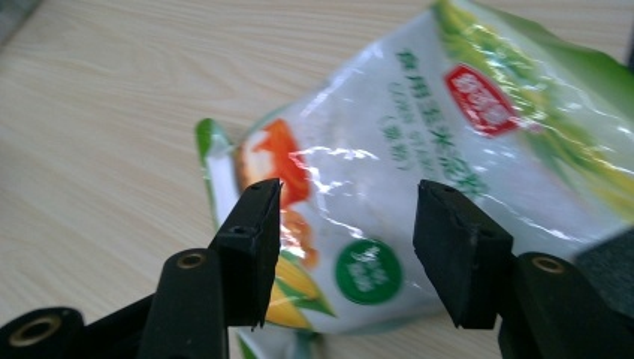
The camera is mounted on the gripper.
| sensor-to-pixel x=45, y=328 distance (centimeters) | 5 |
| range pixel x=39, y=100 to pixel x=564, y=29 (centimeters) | 40 |
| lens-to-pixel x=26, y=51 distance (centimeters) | 32 |
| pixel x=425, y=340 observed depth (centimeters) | 15 |
